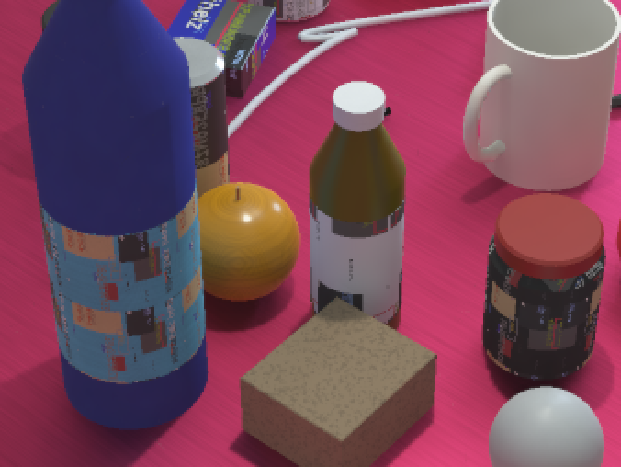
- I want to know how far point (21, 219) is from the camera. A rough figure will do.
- around 121cm
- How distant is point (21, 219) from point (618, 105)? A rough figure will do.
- around 44cm
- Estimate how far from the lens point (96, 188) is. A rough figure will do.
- around 95cm
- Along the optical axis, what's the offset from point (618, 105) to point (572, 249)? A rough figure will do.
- around -26cm
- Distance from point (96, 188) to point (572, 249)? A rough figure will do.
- around 28cm
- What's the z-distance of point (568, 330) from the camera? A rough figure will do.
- around 106cm
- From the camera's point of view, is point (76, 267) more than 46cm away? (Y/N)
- Y
